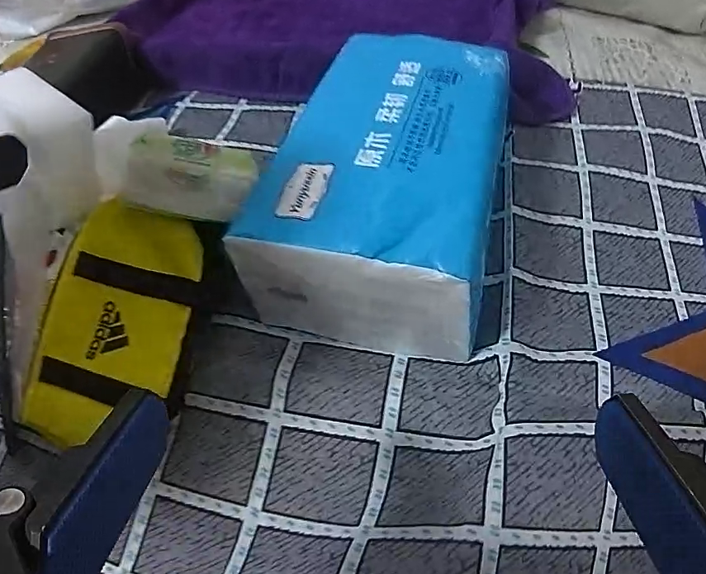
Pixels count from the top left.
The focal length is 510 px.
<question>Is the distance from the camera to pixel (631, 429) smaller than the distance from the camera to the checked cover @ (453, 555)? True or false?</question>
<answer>True.</answer>
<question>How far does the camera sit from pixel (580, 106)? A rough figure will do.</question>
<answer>0.28 m.</answer>
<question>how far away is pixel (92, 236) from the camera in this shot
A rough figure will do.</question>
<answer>0.20 m.</answer>
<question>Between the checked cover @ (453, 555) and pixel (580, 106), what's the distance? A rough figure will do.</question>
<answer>0.26 m.</answer>
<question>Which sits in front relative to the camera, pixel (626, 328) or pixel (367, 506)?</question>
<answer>Pixel (367, 506).</answer>
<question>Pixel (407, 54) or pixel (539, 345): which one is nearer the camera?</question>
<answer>Pixel (539, 345).</answer>
